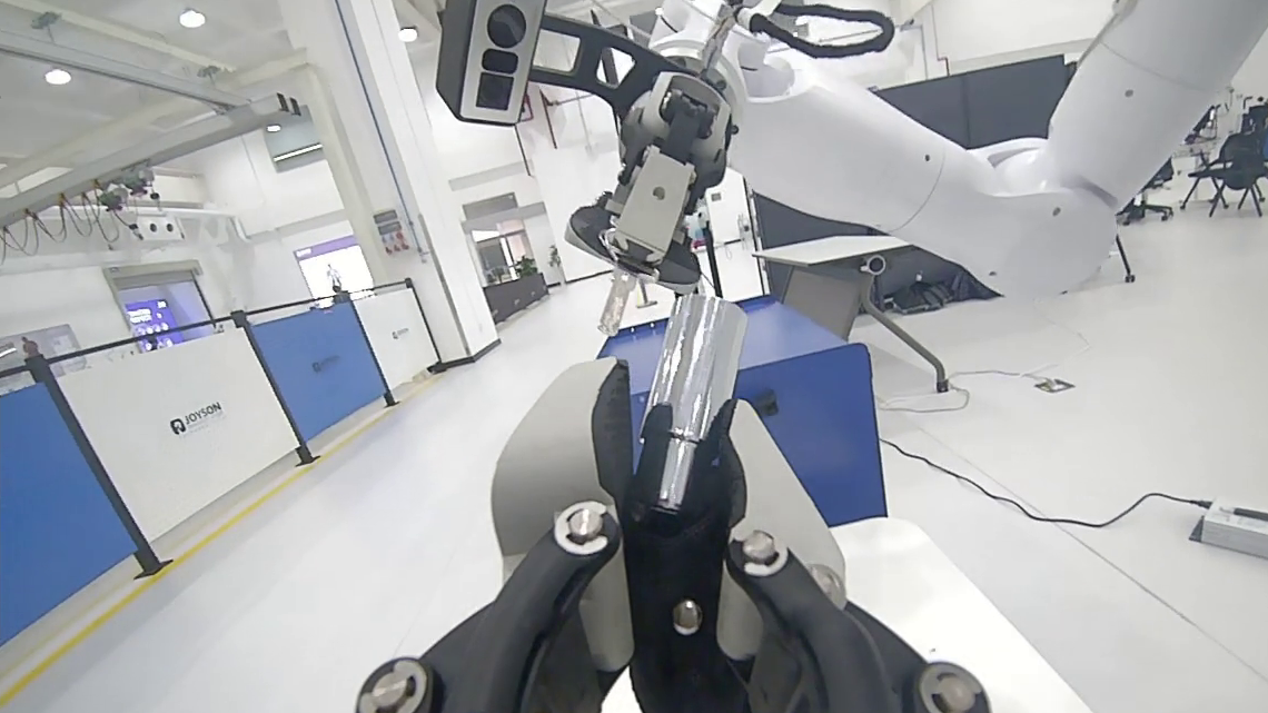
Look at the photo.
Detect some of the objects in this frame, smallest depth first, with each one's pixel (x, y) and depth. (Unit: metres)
1. blue box: [811, 389]; 0.710 m
2. blue barrier panel: [822, 418]; 0.722 m
3. white barrier panel: [175, 429]; 2.954 m
4. black office chair: [1240, 165]; 4.169 m
5. blue barrier panel: [320, 362]; 4.396 m
6. white barrier panel: [394, 325]; 5.635 m

